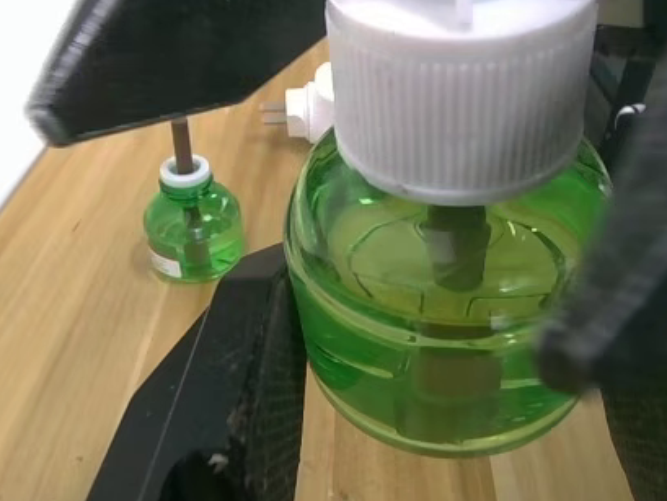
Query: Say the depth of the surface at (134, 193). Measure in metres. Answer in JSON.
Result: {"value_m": 0.347}
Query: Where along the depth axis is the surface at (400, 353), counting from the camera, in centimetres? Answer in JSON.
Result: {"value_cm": 7.3}
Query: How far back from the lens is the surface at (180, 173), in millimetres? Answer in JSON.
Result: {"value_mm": 277}
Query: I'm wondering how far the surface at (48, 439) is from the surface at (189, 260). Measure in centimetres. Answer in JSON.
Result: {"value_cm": 8.8}
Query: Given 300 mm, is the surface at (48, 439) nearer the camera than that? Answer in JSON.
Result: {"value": true}
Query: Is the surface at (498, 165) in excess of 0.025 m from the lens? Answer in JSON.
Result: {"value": true}
